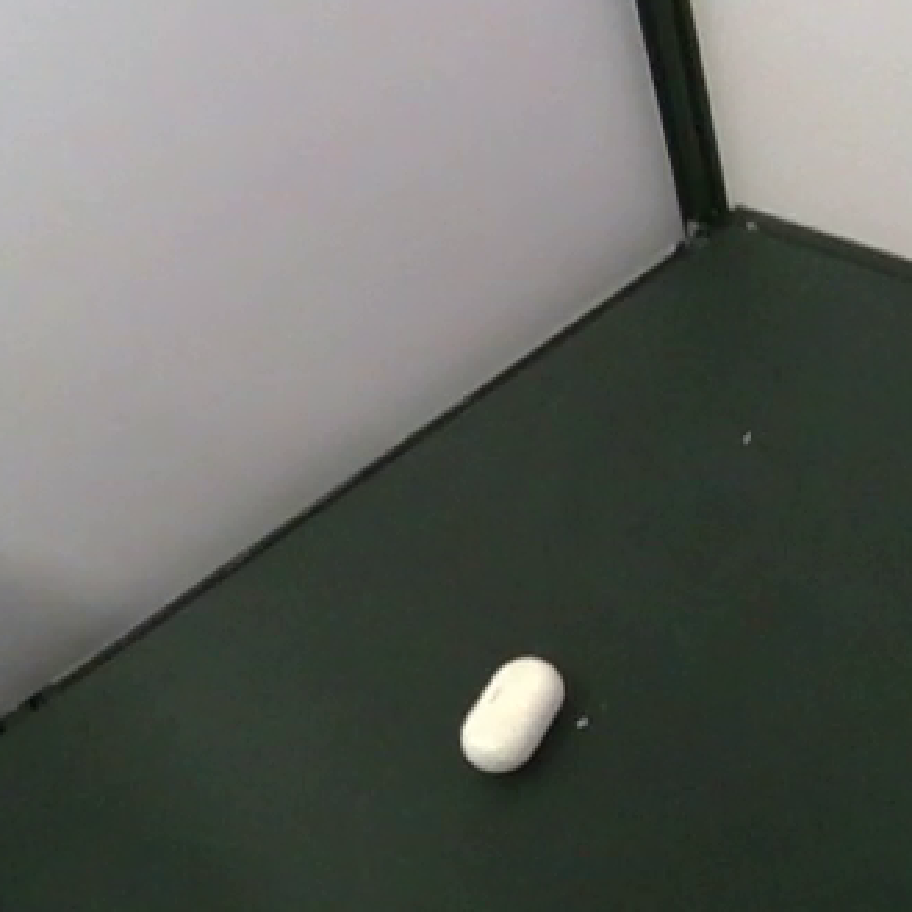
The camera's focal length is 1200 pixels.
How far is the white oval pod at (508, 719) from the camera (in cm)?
61.4
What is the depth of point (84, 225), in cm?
71.4
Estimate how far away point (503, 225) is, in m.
0.892
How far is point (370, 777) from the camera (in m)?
0.635
